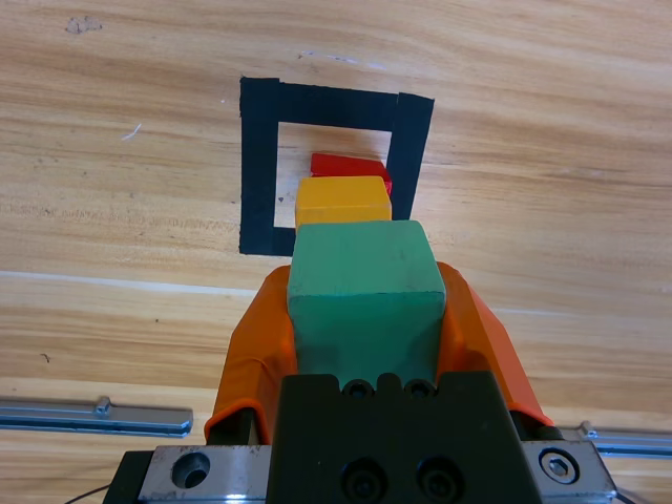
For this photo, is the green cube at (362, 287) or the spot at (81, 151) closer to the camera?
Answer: the green cube at (362, 287)
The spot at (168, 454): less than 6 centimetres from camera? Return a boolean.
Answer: false
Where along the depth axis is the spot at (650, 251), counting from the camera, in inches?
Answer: approximately 10.6 inches
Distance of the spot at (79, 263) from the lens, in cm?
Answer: approximately 25.9 centimetres
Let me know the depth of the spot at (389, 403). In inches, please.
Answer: approximately 2.9 inches
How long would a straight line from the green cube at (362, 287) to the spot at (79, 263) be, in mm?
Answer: approximately 225 millimetres
